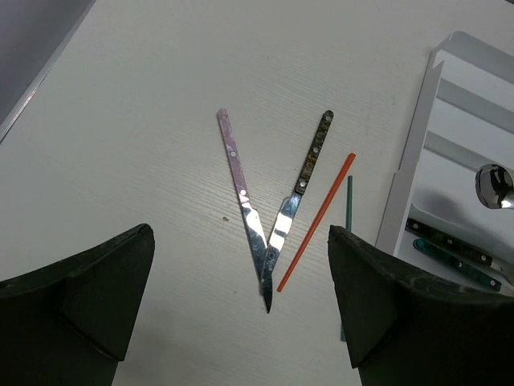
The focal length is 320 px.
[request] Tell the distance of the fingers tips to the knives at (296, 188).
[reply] 22.6 centimeters.
